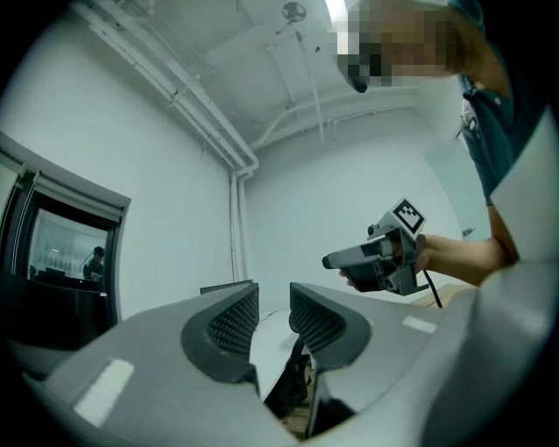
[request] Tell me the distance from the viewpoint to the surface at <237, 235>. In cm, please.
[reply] about 155.2 cm
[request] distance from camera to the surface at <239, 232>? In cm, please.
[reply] about 162.4 cm
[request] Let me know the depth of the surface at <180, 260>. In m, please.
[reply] about 0.856 m
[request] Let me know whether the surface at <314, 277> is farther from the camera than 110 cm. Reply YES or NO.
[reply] YES
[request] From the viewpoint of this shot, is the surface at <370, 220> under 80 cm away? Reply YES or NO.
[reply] NO
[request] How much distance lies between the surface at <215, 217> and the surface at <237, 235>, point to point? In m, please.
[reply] about 0.330 m
